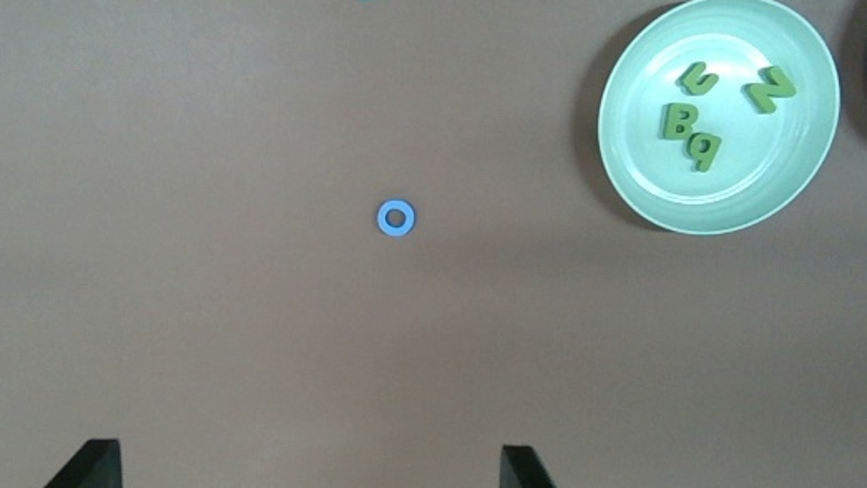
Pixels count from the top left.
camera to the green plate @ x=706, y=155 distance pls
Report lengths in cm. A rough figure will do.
55 centimeters

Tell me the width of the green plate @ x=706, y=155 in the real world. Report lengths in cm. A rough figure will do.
20 centimeters

